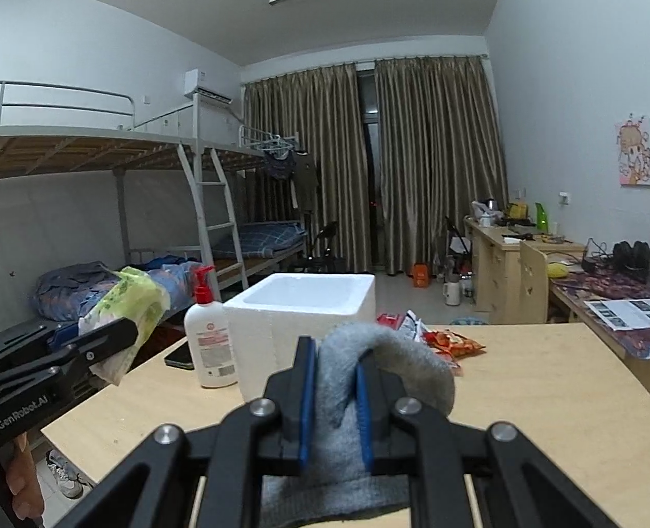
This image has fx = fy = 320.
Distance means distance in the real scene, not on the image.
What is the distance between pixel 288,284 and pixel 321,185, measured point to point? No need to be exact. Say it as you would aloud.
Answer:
three hundred fifty-four centimetres
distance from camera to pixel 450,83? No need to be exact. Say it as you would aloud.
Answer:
three hundred fifteen centimetres
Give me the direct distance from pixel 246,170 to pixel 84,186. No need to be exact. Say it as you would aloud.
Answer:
two hundred forty-six centimetres
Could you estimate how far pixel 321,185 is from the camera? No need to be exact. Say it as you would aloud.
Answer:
three hundred ninety-two centimetres
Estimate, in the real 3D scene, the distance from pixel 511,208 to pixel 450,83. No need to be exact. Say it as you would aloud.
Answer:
one hundred seventy-seven centimetres
